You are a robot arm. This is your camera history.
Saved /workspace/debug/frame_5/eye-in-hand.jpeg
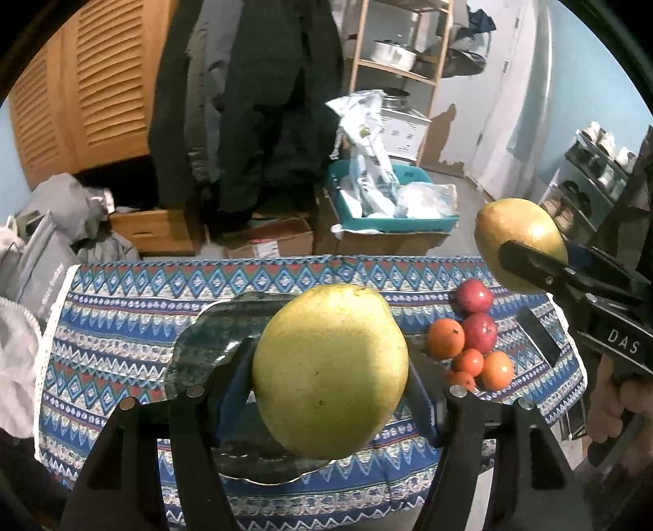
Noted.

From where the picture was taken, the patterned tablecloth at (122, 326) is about 30 cm away.
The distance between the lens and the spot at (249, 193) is 56 cm.
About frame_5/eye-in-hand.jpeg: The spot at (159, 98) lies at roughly 36 cm from the camera.
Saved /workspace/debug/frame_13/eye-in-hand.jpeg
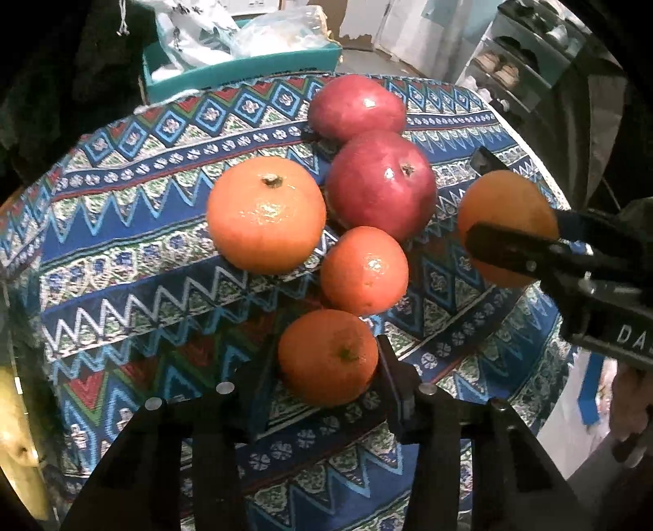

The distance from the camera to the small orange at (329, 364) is 9 cm.
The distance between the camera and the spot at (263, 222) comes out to 10 cm.
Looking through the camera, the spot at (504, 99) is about 63 cm away.
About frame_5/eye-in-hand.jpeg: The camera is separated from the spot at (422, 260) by 45 cm.
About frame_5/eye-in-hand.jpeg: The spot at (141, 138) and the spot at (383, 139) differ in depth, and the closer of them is the spot at (141, 138).
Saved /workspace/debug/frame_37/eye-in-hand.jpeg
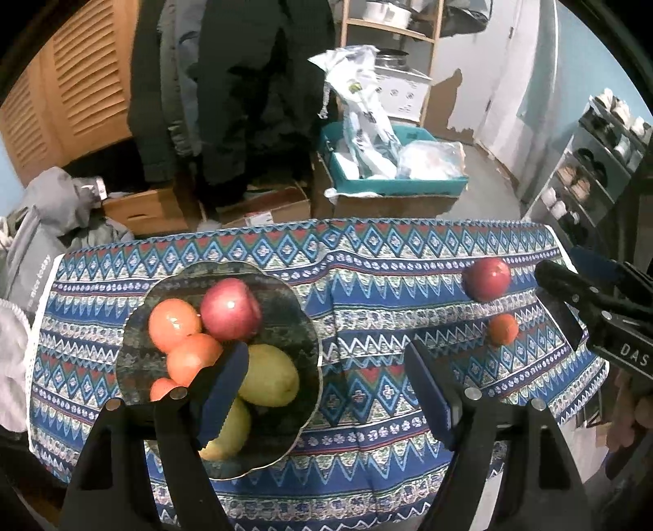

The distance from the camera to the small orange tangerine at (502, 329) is 27 cm.
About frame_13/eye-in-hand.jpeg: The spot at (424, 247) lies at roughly 18 cm from the camera.
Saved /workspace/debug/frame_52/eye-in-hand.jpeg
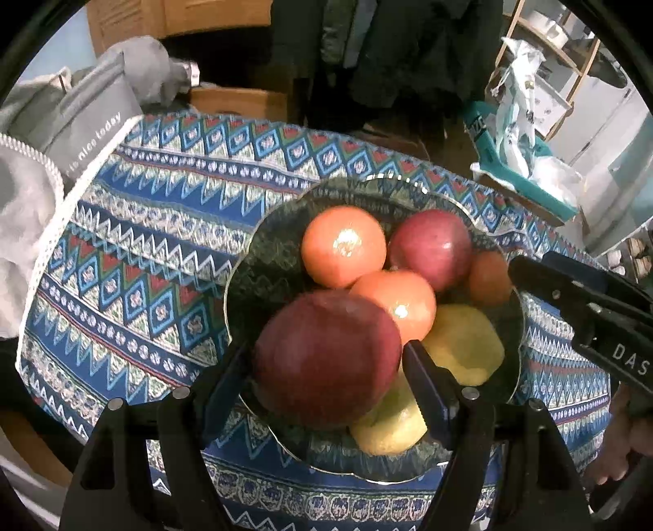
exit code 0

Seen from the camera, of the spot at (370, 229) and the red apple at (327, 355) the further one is the spot at (370, 229).
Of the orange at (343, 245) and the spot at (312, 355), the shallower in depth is the spot at (312, 355).
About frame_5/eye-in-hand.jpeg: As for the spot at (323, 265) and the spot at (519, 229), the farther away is the spot at (323, 265).
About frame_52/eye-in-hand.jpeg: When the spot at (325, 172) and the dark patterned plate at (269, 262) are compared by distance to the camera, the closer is the dark patterned plate at (269, 262).
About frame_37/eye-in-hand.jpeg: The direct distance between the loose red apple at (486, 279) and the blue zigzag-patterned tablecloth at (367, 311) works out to 19 cm.
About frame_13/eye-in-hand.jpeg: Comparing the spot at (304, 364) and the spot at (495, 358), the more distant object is the spot at (495, 358).
